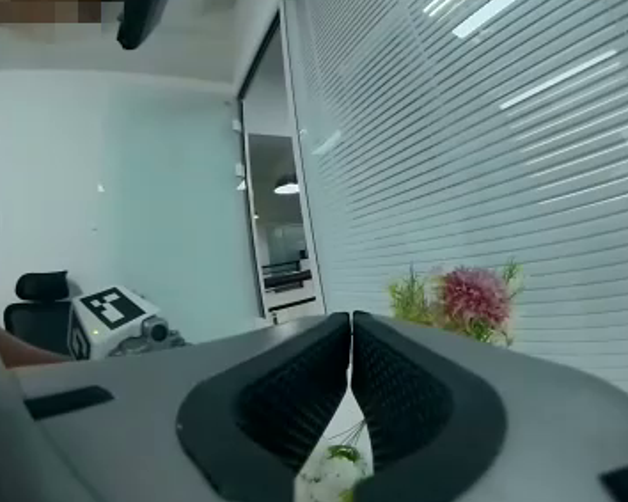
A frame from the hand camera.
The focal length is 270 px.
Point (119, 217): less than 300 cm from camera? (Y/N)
Y

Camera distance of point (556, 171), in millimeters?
295 mm

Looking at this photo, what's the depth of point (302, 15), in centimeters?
85.0 cm

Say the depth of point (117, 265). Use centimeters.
146.6 cm

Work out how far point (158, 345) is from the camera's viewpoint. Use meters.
0.279 m

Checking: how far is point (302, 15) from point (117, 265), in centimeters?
165.4 cm

